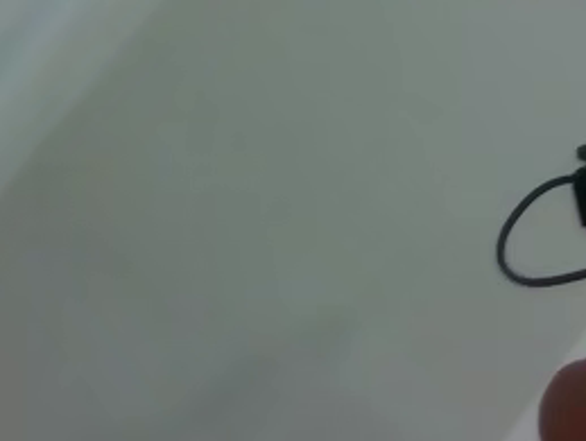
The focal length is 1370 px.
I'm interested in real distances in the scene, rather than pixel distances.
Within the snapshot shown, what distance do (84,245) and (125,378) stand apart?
171 mm

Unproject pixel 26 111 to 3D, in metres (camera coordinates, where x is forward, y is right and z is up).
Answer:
(1.468, -0.288, 0.117)

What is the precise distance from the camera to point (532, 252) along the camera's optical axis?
178.4 centimetres

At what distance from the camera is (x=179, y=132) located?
5.577ft

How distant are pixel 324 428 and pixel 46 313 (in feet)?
1.226

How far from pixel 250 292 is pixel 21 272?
284 millimetres

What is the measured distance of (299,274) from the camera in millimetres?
1733

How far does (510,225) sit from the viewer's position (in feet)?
5.651

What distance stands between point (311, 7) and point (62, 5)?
20.29 inches

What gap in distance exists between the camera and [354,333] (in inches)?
68.78

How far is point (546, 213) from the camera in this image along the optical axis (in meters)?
1.789

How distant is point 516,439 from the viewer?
178.5cm

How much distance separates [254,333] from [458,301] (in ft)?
0.849

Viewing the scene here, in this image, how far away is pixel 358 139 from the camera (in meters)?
1.740

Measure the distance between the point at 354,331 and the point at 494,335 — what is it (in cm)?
17.6

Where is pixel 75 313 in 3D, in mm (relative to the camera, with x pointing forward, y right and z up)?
(1680, -265, -114)

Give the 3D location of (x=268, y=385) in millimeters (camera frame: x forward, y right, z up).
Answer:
(1730, -32, -204)

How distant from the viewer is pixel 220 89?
1.708 m
